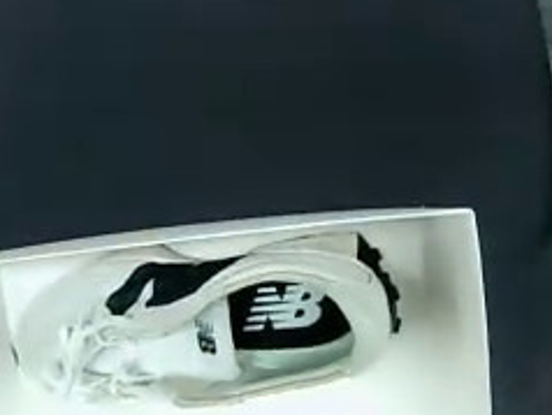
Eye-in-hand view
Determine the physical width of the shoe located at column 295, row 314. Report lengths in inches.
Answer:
Roughly 3.5 inches.
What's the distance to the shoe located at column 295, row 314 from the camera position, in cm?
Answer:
The shoe located at column 295, row 314 sits about 32.0 centimeters away.
